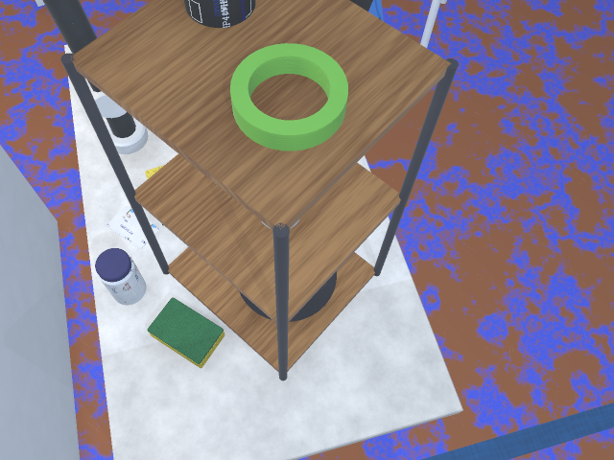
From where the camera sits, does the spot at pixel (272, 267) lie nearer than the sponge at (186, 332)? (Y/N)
Y
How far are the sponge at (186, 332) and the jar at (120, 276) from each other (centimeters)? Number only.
14
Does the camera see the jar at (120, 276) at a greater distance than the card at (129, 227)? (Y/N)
N
